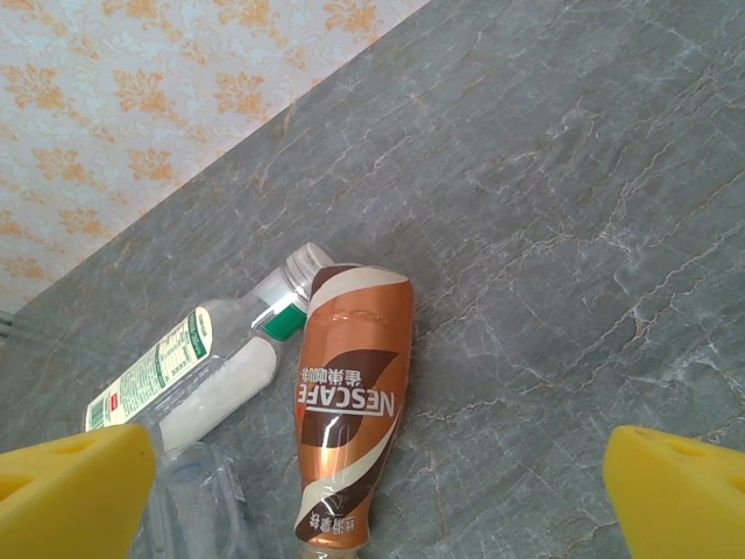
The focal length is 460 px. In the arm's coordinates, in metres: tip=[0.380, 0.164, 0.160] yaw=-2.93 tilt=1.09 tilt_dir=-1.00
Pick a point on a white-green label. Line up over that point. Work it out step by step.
White-green label: at (175, 370)
Where the gripper would land: (566, 493)
Gap right in the image ≈ -0.203 m
Gap up in the image ≈ 0.074 m
Image right, in the arm's axes = (cos(yaw), sin(yaw)) = (cos(-2.93), sin(-2.93)) = (-0.978, -0.210)
Image up, in the arm's axes = (-sin(yaw), cos(yaw)) = (0.210, -0.978)
Move = gap right × image right + gap up × image up = -0.203 × (-0.978, -0.210) + 0.074 × (0.210, -0.978) = (0.214, -0.030) m
New position = tip + move = (0.380, 0.164) + (0.214, -0.030) = (0.594, 0.134) m
Distance to move = √(0.214² + (-0.030)²) = 0.216 m
Lined up before the move (within 0.02 m)? 0.216 ≥ 0.02, so no
